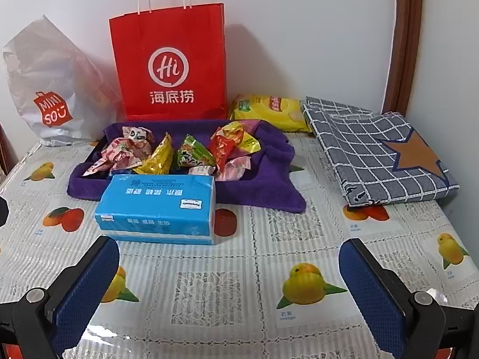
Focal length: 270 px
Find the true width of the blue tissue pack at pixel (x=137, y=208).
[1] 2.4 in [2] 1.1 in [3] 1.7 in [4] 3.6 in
[4]
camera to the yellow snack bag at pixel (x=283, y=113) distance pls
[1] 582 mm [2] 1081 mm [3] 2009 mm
[1]
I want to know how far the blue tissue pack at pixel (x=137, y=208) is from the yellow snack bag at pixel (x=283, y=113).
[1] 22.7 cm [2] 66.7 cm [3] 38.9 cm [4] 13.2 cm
[3]
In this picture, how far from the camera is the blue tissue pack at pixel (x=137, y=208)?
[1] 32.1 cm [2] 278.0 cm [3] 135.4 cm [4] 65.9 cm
[1]
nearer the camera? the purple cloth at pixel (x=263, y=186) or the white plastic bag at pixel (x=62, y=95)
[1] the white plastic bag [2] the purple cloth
[2]
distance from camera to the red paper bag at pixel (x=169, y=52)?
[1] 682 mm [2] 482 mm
[2]
